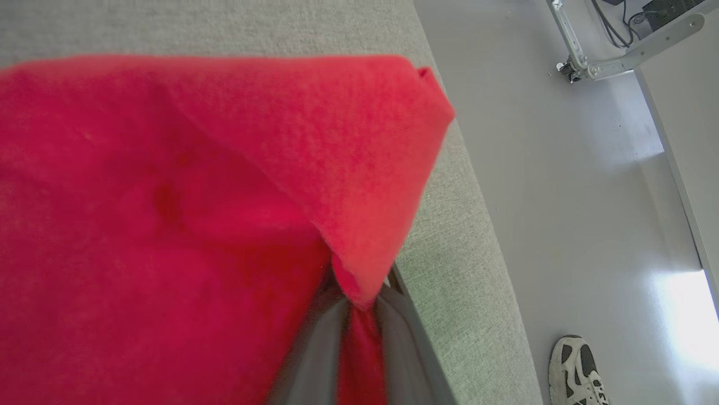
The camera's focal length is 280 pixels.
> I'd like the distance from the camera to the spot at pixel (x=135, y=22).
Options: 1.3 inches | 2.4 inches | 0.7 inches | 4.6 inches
4.6 inches
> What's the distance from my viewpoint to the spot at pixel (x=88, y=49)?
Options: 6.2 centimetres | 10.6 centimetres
10.6 centimetres
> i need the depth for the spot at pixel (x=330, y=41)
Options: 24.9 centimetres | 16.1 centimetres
16.1 centimetres
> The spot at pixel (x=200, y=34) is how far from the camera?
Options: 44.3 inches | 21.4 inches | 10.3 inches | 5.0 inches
5.0 inches
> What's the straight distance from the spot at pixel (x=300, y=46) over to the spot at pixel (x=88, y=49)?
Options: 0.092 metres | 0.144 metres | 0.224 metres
0.092 metres
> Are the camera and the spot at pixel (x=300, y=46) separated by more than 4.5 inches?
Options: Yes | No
Yes
